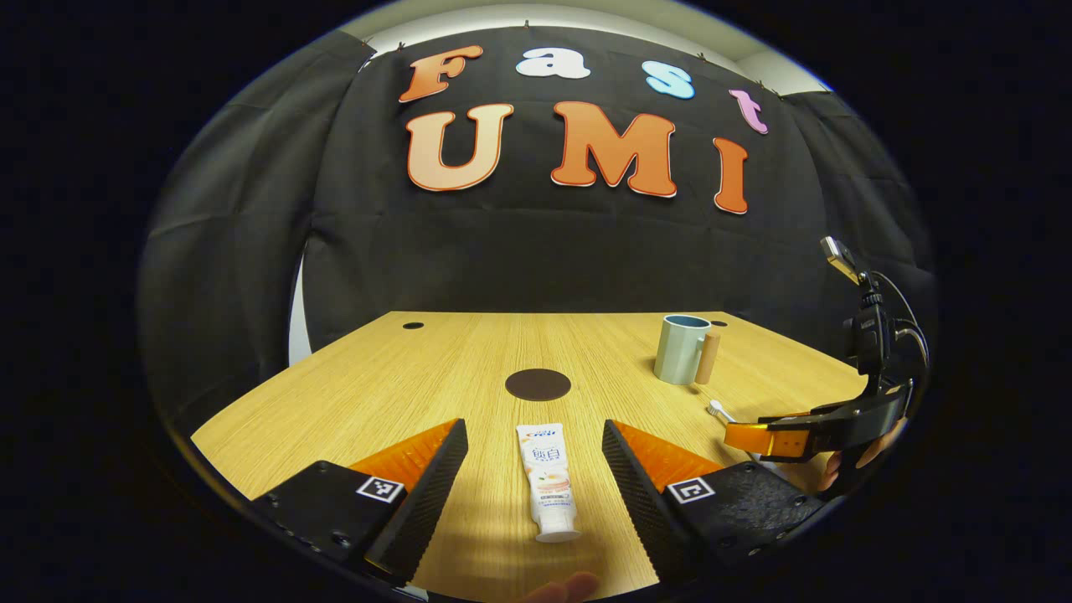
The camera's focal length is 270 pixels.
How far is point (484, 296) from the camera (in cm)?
76.8
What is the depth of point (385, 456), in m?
0.091
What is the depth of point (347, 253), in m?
0.607
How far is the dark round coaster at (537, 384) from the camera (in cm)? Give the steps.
Physical size ≈ 10.1 cm
Opposite edges: (505, 385), (571, 385)
Apparent size = 571 - 505 = 66 px
Distance from the camera = focal length × physical size / apparent size = 270 × 10.1 / 66 = 41.3 cm
